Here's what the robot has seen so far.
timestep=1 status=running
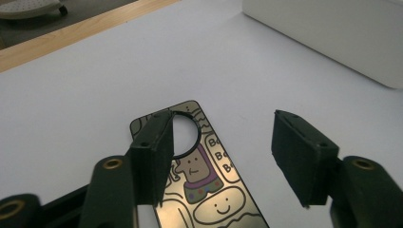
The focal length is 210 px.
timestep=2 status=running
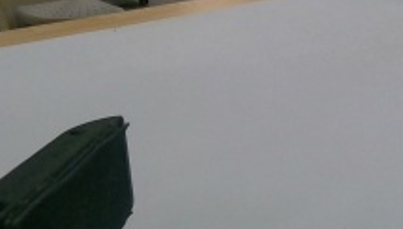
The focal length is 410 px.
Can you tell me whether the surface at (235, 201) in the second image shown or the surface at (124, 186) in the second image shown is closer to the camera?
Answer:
surface at (124, 186) in the second image shown
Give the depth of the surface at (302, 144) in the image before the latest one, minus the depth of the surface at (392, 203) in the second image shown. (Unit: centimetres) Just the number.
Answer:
-11.9
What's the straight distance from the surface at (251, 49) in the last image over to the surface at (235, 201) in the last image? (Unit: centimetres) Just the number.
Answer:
18.1
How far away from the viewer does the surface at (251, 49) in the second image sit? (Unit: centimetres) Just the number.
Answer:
35.7
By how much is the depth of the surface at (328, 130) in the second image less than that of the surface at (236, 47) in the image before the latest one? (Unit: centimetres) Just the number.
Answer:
5.7
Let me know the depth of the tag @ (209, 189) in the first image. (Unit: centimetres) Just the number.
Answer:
18.0
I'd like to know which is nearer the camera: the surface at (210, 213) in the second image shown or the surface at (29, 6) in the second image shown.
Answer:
surface at (210, 213) in the second image shown
